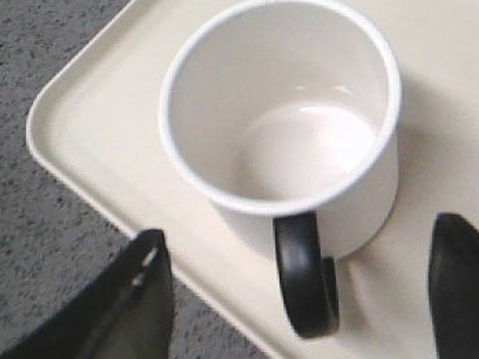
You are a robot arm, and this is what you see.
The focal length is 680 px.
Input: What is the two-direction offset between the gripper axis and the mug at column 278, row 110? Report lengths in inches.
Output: Shift 0.5 inches left and 2.5 inches down.
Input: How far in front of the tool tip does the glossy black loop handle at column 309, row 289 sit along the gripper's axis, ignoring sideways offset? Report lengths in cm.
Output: About 9.9 centimetres along the axis.
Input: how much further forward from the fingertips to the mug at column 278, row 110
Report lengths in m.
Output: 0.227 metres ahead.
